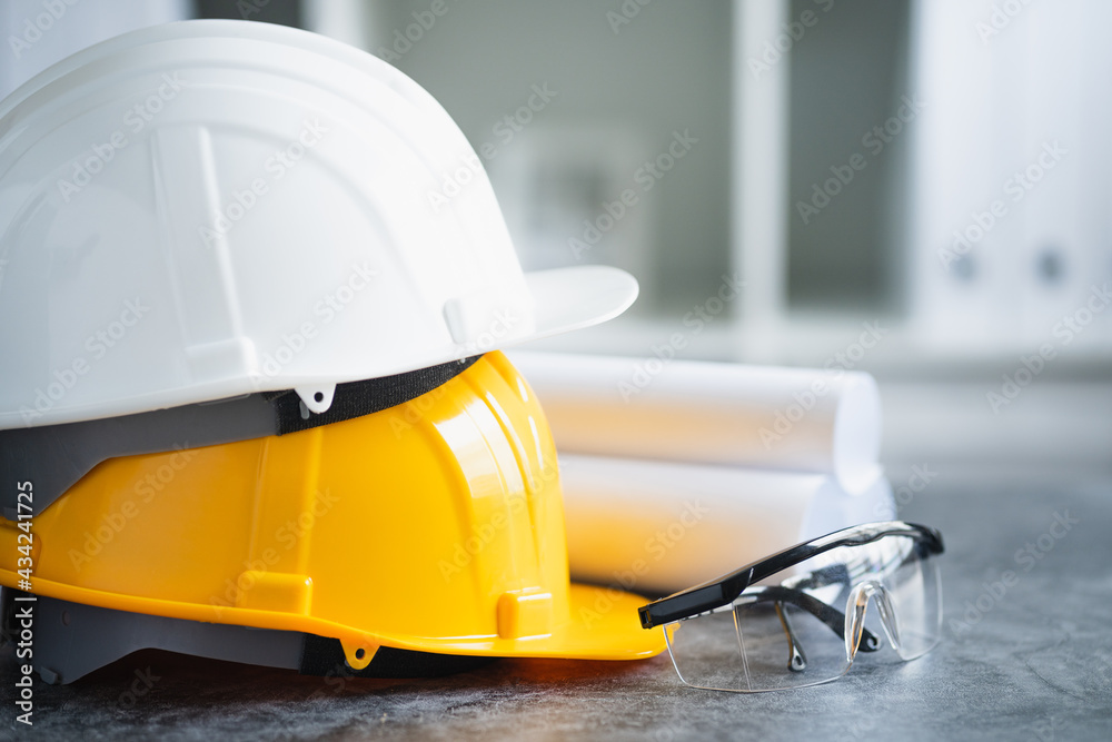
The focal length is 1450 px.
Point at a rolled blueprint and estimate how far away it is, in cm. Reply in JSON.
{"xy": [710, 412], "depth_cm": 82.2}
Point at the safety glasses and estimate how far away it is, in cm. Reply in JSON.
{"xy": [806, 610], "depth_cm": 70.9}
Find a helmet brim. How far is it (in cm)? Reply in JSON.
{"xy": [578, 297], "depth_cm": 75.7}
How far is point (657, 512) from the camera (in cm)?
80.3
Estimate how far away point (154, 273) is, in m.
0.638
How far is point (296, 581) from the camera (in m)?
0.647
